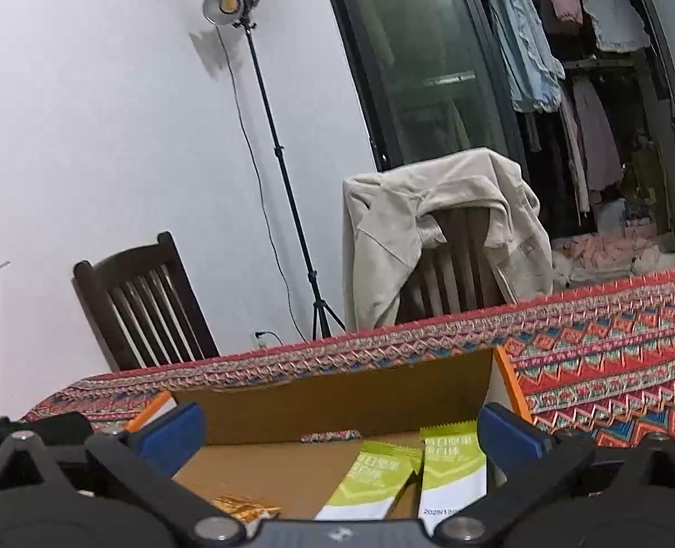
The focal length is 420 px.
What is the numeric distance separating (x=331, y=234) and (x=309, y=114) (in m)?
0.543

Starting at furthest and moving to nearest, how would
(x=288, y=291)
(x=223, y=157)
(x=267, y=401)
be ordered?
(x=288, y=291) > (x=223, y=157) > (x=267, y=401)

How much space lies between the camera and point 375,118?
71.72 inches

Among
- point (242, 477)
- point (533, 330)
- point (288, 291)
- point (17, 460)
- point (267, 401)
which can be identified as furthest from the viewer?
point (288, 291)

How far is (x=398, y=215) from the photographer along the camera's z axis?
43.24 inches

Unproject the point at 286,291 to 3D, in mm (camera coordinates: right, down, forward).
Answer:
(-225, 78, 1856)

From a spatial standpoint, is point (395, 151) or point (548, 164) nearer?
point (395, 151)

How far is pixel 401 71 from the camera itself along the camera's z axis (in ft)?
5.952

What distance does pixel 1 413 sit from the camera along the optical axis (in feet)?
1.766

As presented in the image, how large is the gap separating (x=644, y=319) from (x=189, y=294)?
111.0 centimetres

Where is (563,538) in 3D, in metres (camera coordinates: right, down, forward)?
(0.033, 0.037, 0.045)

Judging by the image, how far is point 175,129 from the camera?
131.9cm

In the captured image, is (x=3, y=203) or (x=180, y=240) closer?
(x=3, y=203)

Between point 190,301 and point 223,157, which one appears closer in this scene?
point 190,301

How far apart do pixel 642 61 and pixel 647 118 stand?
546 millimetres

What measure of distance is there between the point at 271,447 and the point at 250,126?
1586mm

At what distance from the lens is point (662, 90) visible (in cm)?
241.5

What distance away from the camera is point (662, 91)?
2.405m

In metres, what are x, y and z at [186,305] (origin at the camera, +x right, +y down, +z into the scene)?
(-0.434, 0.087, 1.152)

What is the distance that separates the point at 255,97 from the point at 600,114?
2.590 metres

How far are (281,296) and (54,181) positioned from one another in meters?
1.166

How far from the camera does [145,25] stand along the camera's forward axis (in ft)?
3.954

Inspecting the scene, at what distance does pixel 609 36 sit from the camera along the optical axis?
6.620 ft
